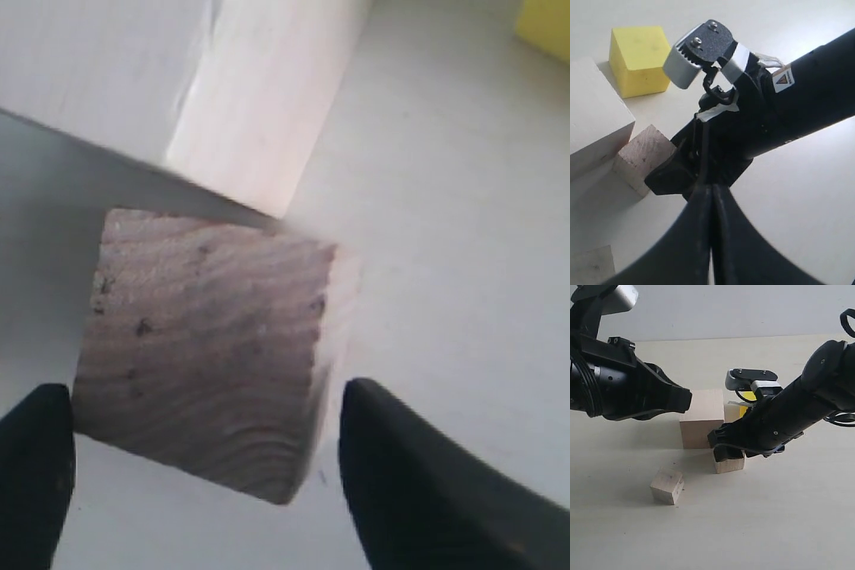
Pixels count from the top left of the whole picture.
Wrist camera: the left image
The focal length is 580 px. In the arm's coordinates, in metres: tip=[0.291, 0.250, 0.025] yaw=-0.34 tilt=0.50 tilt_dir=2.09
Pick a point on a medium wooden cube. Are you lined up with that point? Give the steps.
Medium wooden cube: pixel (208, 358)
Where the gripper would land: (207, 425)
Gap right in the picture ≈ 0.003 m
Gap up in the picture ≈ 0.015 m
Picture right, in the arm's axes = (cos(yaw), sin(yaw)) = (cos(-0.34), sin(-0.34)) = (0.943, -0.333)
Picture up, in the arm's axes = (-sin(yaw), cos(yaw)) = (0.333, 0.943)
Move = gap right × picture right + gap up × picture up = 0.003 × (0.943, -0.333) + 0.015 × (0.333, 0.943) = (0.008, 0.013) m
Goal = tip + move = (0.291, 0.250) + (0.008, 0.013) = (0.299, 0.263) m
Length of the move = √(0.008² + 0.013²) = 0.015 m
Lined up (within 0.02 m)? 0.015 < 0.02, so yes
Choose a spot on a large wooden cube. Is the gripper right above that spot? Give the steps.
Large wooden cube: pixel (120, 83)
Where the gripper would land: (207, 425)
Gap right in the picture ≈ -0.002 m
Gap up in the picture ≈ 0.061 m
Picture right, in the arm's axes = (cos(yaw), sin(yaw)) = (cos(-0.34), sin(-0.34)) = (0.943, -0.333)
Picture up, in the arm's axes = (-sin(yaw), cos(yaw)) = (0.333, 0.943)
Move = gap right × picture right + gap up × picture up = -0.002 × (0.943, -0.333) + 0.061 × (0.333, 0.943) = (0.018, 0.058) m
Goal = tip + move = (0.291, 0.250) + (0.018, 0.058) = (0.309, 0.308) m
Length of the move = √(0.018² + 0.058²) = 0.061 m
Lined up (within 0.02 m)? 0.061 ≥ 0.02, so no
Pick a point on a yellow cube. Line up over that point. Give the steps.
Yellow cube: pixel (552, 29)
Where the gripper would land: (207, 425)
Gap right in the picture ≈ 0.065 m
Gap up in the picture ≈ 0.084 m
Picture right, in the arm's axes = (cos(yaw), sin(yaw)) = (cos(-0.34), sin(-0.34)) = (0.943, -0.333)
Picture up, in the arm's axes = (-sin(yaw), cos(yaw)) = (0.333, 0.943)
Move = gap right × picture right + gap up × picture up = 0.065 × (0.943, -0.333) + 0.084 × (0.333, 0.943) = (0.089, 0.058) m
Goal = tip + move = (0.291, 0.250) + (0.089, 0.058) = (0.380, 0.308) m
Length of the move = √(0.089² + 0.058²) = 0.106 m
Lined up before moving (within 0.02 m)? 0.106 ≥ 0.02, so no
